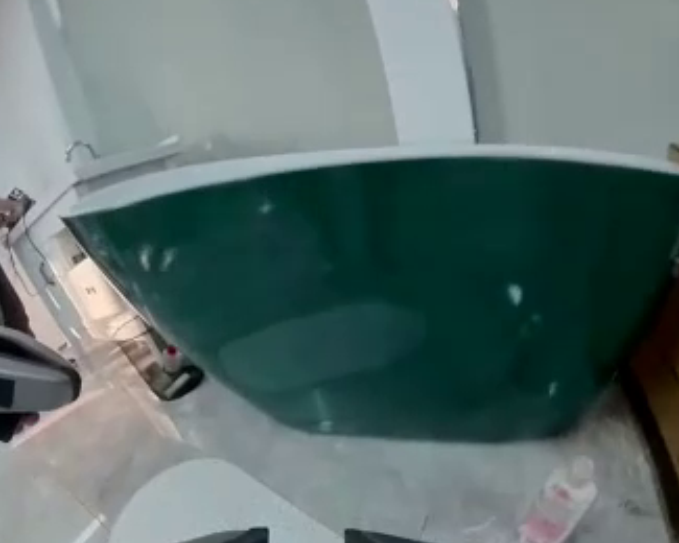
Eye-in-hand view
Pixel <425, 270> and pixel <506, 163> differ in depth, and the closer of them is pixel <506, 163>.
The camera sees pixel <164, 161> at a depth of 1.127 metres.
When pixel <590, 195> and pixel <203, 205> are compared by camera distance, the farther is pixel <203, 205>.
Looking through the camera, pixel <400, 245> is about 0.378 metres away.
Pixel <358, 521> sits 0.427 metres from the camera.
